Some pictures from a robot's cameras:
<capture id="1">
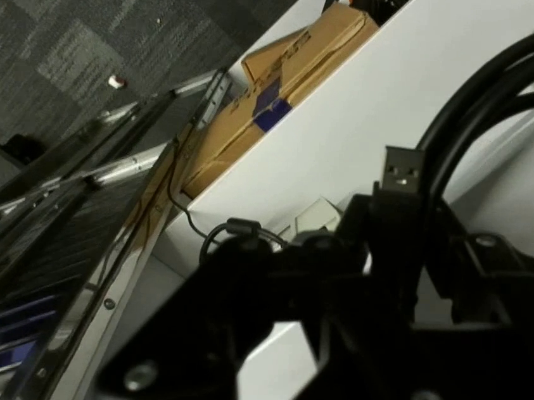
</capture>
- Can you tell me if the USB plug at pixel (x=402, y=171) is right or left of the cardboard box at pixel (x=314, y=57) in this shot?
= right
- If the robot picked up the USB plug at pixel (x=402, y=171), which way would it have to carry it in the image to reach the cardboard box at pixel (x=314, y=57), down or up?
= up
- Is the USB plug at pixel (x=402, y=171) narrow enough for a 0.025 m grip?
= yes
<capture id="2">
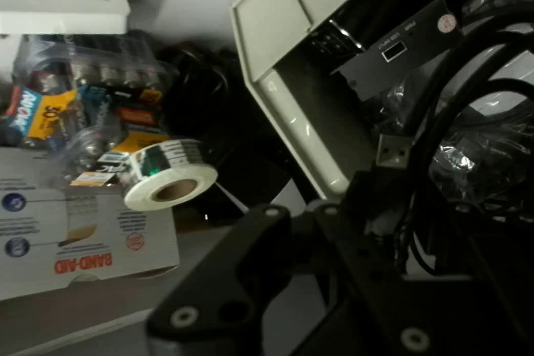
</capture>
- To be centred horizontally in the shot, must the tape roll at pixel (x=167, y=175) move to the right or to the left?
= right
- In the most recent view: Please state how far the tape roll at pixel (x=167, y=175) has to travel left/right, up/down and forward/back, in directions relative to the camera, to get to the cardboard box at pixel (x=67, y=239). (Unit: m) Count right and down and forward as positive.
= -0.082, 0.046, 0.024
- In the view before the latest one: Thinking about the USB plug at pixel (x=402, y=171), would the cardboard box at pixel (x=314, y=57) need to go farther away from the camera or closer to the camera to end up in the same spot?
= closer
